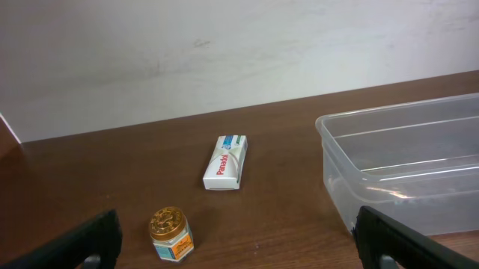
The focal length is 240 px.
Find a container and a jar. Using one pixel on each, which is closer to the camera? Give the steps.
Container: at (401, 148), depth ≈ 34.0 cm
Jar: at (170, 232), depth ≈ 24.8 cm
Comparison: 24.8 < 34.0
Closer to the camera: jar
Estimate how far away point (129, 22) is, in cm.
51.4
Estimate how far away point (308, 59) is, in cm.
58.0
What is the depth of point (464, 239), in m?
0.250
